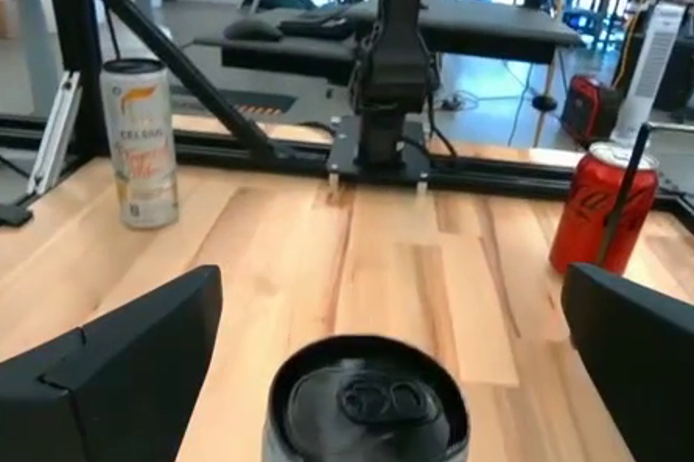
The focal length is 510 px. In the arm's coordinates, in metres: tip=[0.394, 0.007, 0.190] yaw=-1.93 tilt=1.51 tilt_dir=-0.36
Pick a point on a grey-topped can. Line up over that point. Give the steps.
Grey-topped can: at (368, 409)
Going straight down, the gripper lands at: (376, 437)
Gap right in the picture: about -0.002 m
Gap up in the picture: about 0.007 m
Picture right, in the arm's axes = (cos(yaw), sin(yaw)) = (cos(-1.93), sin(-1.93)) = (-0.352, -0.936)
Picture up, in the arm's axes = (-sin(yaw), cos(yaw)) = (0.936, -0.352)
Move = gap right * picture right + gap up * picture up = -0.002 * (-0.352, -0.936) + 0.007 * (0.936, -0.352) = (0.007, -0.001) m
Target = tip + move = (0.394, 0.007) + (0.007, -0.001) = (0.401, 0.006) m
Length of the move = sqrt(0.007^2 + (-0.001)^2) = 0.007 m
Lined up to begin with (within 0.02 m)? 0.007 < 0.02, so yes
